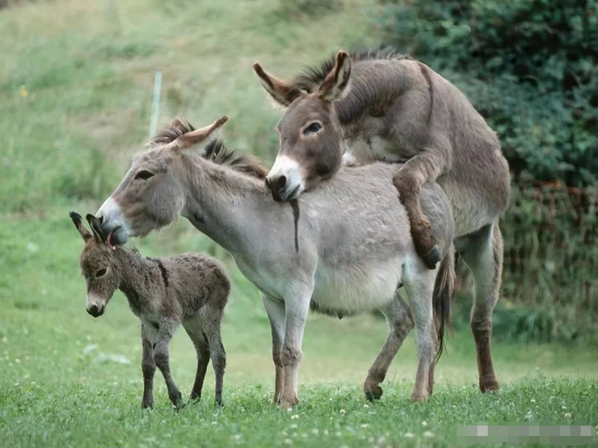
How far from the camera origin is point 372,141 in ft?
57.0

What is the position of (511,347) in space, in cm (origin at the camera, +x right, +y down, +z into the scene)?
(320, 186, 2969)

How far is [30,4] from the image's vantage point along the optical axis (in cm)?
5200

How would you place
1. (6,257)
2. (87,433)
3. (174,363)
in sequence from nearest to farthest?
(87,433) < (174,363) < (6,257)

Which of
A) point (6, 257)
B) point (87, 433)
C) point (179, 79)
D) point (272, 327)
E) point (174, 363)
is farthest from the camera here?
point (179, 79)

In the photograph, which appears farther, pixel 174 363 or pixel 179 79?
pixel 179 79

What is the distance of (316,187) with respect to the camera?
53.2 ft

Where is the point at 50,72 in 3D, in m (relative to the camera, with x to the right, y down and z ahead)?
(-5.41, -3.30, 43.09)

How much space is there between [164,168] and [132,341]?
44.4ft

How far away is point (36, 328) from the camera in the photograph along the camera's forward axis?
90.5 feet

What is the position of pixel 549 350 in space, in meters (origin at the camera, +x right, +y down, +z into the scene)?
(3.72, 1.89, 29.39)

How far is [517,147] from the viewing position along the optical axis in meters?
30.8

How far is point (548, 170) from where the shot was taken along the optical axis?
31.3 meters

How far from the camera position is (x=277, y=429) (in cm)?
1276

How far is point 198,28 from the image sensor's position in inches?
1820

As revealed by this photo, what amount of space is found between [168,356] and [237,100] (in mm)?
22064

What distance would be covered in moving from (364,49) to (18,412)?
5201 mm

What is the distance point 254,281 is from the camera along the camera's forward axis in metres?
15.7

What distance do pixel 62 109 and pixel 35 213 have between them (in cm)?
680

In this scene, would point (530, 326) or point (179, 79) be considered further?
point (179, 79)

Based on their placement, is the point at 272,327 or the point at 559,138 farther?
the point at 559,138

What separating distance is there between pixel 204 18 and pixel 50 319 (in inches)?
773

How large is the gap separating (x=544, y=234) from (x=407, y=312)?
13.8m
